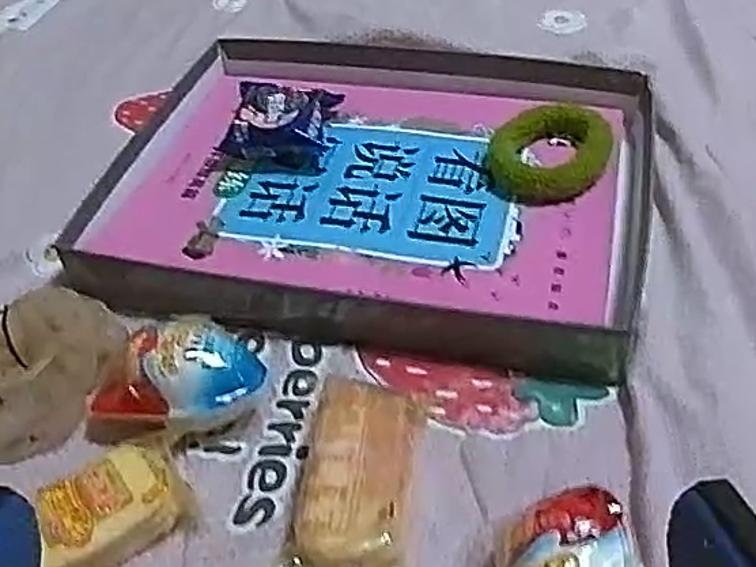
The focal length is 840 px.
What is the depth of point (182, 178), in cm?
51.7
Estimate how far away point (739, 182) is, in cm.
46.2
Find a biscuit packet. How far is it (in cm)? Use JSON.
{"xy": [348, 544], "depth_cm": 28.8}
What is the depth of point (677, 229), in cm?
43.7
